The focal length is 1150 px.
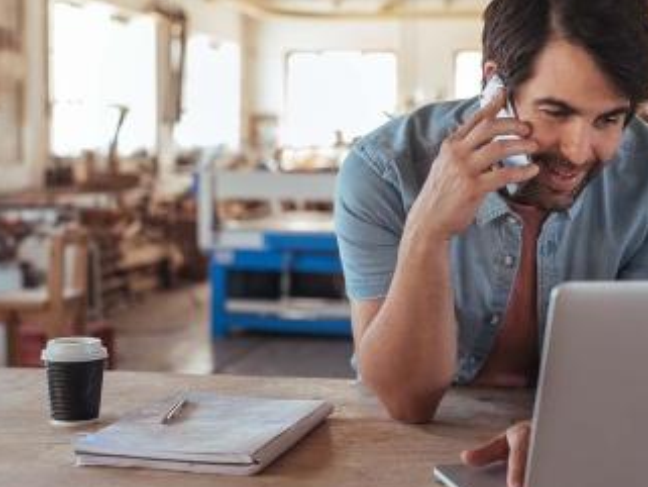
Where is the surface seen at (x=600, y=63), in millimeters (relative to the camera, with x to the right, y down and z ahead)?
(349, -227, 1438)

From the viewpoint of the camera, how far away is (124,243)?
330 inches

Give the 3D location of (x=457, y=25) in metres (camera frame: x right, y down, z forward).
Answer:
(1.50, -2.45, 12.84)

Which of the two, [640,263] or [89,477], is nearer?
[89,477]

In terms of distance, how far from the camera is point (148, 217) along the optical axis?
9.16 m

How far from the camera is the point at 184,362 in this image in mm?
5830

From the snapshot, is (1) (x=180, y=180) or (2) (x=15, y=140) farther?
(1) (x=180, y=180)

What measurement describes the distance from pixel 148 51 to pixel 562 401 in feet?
31.7

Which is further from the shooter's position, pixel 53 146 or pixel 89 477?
pixel 53 146

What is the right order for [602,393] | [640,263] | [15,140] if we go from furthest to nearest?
[15,140]
[640,263]
[602,393]

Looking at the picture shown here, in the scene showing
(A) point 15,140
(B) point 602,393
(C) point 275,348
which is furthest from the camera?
(A) point 15,140

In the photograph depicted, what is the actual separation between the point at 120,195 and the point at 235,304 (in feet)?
12.0

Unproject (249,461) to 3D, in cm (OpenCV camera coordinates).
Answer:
(-8, 24, 127)

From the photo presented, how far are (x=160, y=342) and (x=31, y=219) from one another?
1.00 m

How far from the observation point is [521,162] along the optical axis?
1499 mm

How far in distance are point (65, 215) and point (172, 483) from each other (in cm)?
542

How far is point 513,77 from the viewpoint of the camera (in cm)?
150

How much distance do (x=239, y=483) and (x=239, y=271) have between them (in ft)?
13.8

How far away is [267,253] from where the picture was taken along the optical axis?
5343 millimetres

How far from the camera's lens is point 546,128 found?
1.48 metres

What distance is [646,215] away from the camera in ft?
5.74

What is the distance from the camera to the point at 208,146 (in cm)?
1196

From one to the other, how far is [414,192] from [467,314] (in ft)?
0.73
